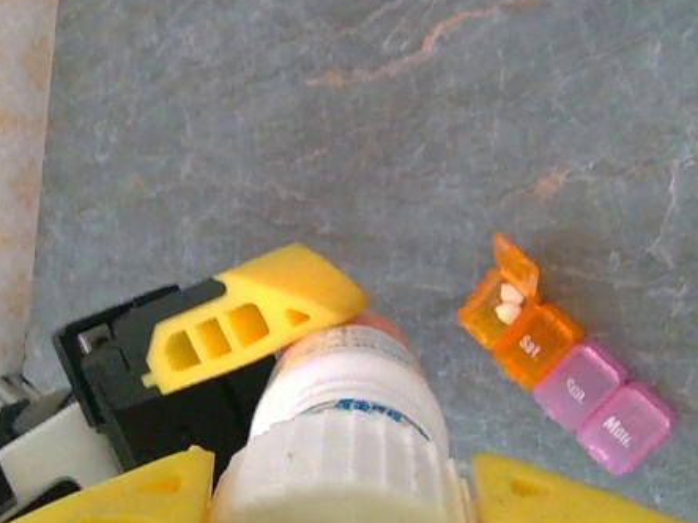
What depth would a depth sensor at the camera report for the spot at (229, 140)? Approximately 479 millimeters.
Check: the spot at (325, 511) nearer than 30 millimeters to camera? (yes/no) No.
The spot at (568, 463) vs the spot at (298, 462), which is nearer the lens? The spot at (298, 462).
